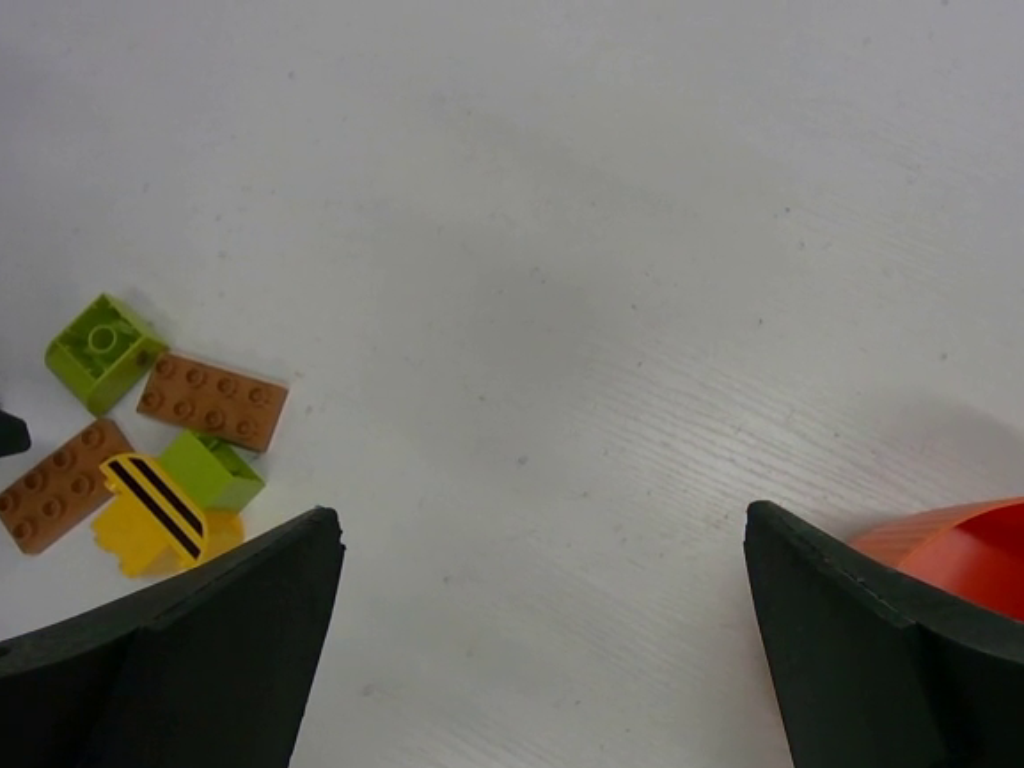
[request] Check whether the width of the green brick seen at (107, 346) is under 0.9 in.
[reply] No
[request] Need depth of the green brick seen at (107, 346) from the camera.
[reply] 13.0 in
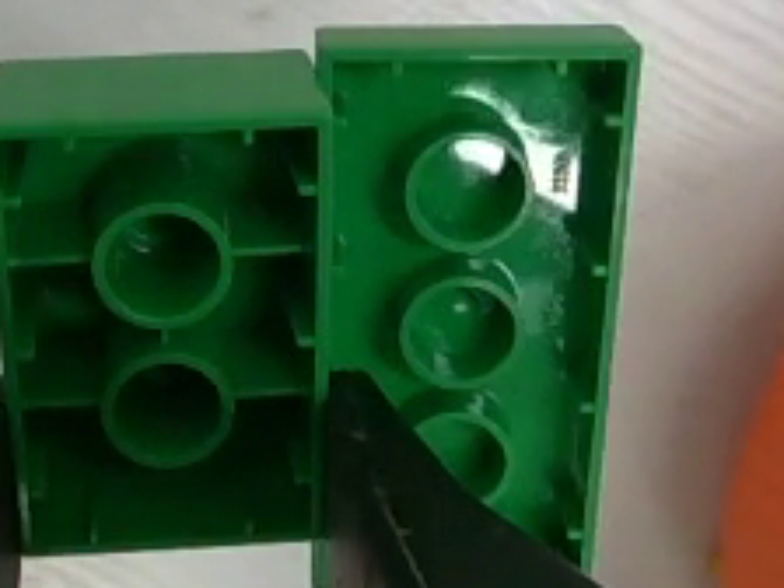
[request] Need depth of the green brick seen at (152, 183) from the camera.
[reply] 5.2 in
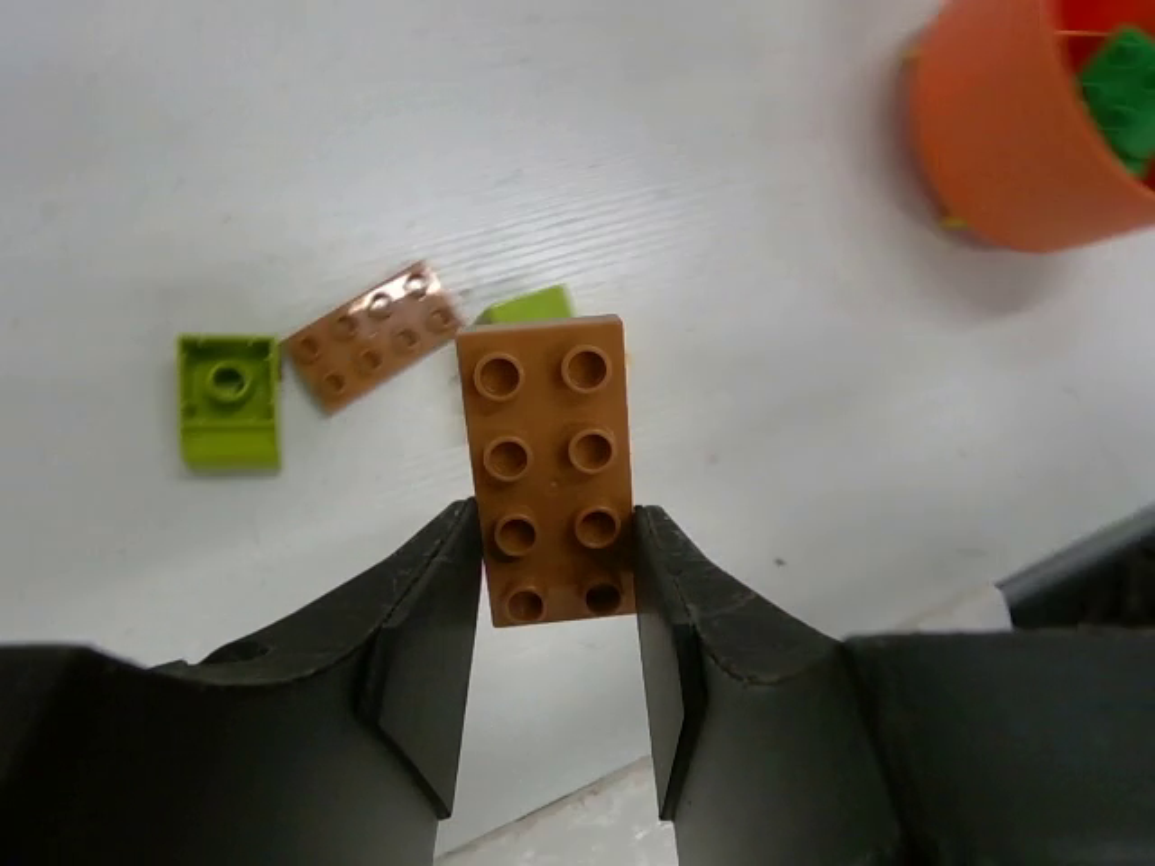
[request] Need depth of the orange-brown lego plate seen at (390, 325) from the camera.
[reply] 10.7 in
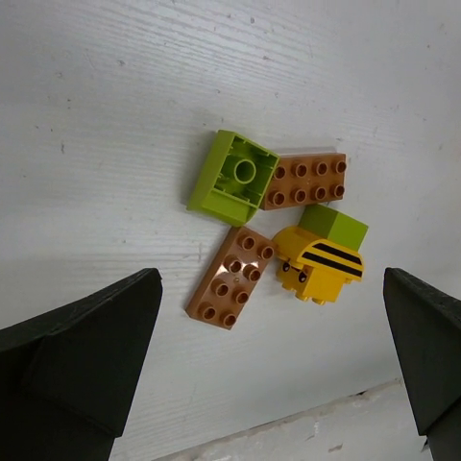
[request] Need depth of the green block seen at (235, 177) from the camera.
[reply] 7.8 in
